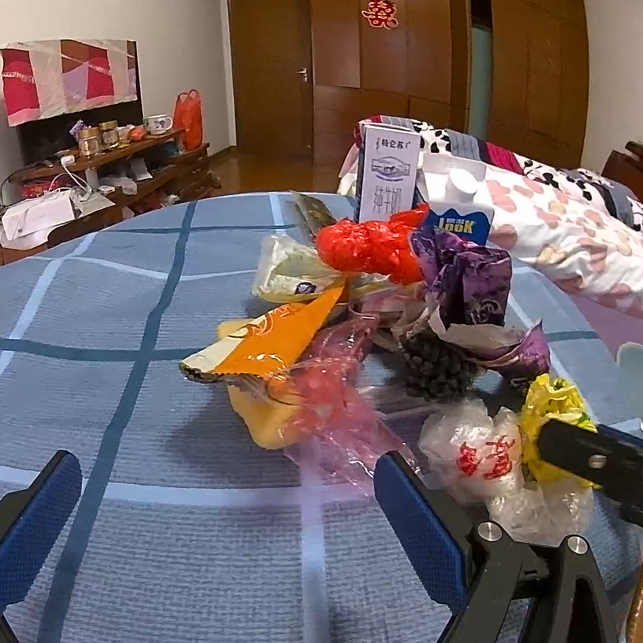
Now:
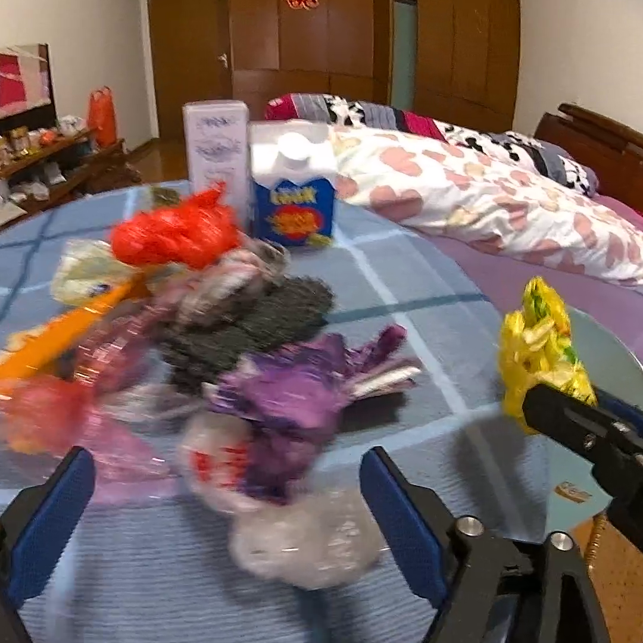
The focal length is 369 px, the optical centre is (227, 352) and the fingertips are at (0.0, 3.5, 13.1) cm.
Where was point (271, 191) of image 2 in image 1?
[440, 218]
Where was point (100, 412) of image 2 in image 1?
[359, 407]
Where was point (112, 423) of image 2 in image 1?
[372, 419]
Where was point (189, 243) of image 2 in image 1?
[403, 256]
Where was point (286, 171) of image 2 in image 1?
[456, 202]
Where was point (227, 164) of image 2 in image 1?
[396, 185]
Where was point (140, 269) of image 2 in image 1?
[343, 274]
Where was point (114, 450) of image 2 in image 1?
[372, 445]
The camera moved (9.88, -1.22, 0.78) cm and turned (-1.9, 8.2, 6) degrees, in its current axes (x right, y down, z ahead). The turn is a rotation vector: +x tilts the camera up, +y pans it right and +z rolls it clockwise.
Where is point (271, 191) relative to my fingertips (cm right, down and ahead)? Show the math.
Match in image 1: (440, 218)
Lens distortion: too large to triangulate
Depth by eye ≈ 28.9 cm
Right of the camera ≈ 3.7 cm
Down from the camera ≈ -13.6 cm
From the fingertips = (right, down, depth) - fingertips = (3.7, -13.6, 28.9) - (0.0, 3.5, 13.1) = (3.7, -17.1, 15.8) cm
Is that point where the fingertips would close? no
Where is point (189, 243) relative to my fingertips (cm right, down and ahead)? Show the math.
Match in image 1: (403, 256)
Lens distortion: too large to triangulate
Depth by eye ≈ 21.2 cm
Right of the camera ≈ -2.3 cm
Down from the camera ≈ -6.5 cm
From the fingertips = (right, down, depth) - fingertips = (-2.3, -6.5, 21.2) - (0.0, 3.5, 13.1) = (-2.3, -10.0, 8.1) cm
Is that point where the fingertips would close? no
